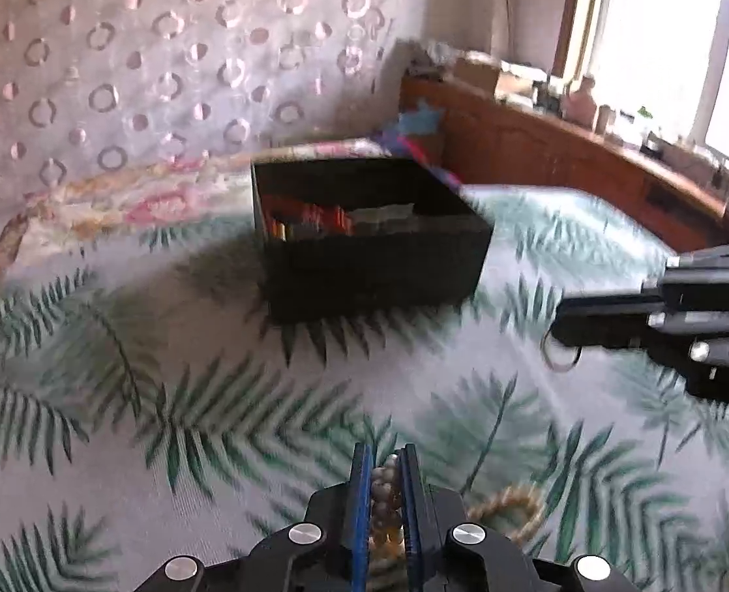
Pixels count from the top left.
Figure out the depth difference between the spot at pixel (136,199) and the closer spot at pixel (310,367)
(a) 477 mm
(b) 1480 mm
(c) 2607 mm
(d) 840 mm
(d)
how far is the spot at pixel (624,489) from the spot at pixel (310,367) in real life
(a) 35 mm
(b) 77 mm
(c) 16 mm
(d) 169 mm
(d)
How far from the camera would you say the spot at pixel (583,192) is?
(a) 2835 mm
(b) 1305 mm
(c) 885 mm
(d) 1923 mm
(b)
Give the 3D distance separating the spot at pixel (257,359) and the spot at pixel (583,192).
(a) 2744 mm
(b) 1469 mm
(b)
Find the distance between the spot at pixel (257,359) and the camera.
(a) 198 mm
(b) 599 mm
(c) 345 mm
(a)
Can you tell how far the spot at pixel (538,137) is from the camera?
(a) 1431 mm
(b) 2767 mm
(a)
